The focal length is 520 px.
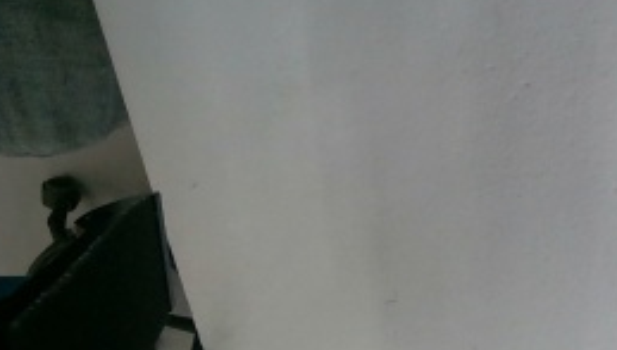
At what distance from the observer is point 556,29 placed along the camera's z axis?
0.199 metres

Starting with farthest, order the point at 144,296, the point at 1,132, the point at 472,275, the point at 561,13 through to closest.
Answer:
the point at 1,132 > the point at 472,275 > the point at 561,13 > the point at 144,296

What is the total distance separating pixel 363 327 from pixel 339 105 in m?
0.112

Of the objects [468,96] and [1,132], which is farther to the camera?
[1,132]

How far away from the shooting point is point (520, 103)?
0.688 feet

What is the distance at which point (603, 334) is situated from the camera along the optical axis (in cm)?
24.7

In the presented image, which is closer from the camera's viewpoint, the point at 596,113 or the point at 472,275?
the point at 596,113

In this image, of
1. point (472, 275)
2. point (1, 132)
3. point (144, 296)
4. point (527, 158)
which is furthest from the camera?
point (1, 132)

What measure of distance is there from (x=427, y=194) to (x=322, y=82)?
0.068m

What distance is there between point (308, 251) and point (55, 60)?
0.684 feet

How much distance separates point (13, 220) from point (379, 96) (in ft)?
3.116

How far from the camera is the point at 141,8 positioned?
20.9 cm

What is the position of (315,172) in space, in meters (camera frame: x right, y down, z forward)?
(0.004, -0.001, 0.228)

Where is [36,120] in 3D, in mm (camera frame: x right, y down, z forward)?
(-178, -36, 358)

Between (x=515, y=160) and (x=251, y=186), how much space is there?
11.7cm

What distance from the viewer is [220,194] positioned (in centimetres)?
23.5

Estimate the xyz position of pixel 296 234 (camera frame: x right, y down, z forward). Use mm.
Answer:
(-5, 27, 240)

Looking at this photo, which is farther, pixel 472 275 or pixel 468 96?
pixel 472 275

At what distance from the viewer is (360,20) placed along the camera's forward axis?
20.4 cm

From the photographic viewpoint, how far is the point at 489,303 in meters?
0.245

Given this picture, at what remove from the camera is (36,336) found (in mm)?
64

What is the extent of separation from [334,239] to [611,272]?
0.133m

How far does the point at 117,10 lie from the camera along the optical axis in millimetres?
210
